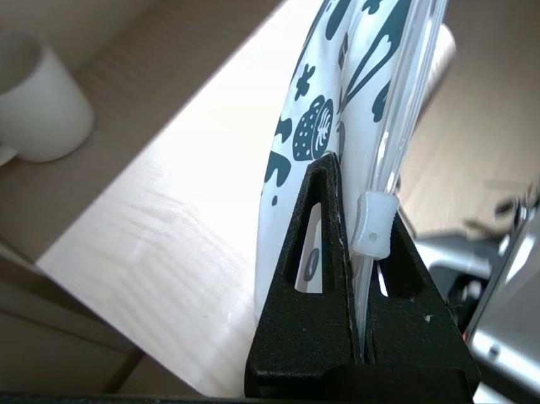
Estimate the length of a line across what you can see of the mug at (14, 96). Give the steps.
True span ~ 11.7 cm
Endpoints: (3, 31), (25, 160)
Apparent span = sqrt((25 - 3)**2 + (160 - 31)**2) = 131 px
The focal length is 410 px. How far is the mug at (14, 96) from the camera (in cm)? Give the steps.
Distance = focal length * true span / apparent span = 410 * 11.7 / 131 = 36.6 cm
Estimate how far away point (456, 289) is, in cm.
88.7
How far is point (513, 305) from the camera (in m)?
0.37
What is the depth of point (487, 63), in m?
1.41
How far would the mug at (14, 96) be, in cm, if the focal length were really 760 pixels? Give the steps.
Distance = focal length * true span / apparent span = 760 * 11.7 / 131 = 67.9 cm
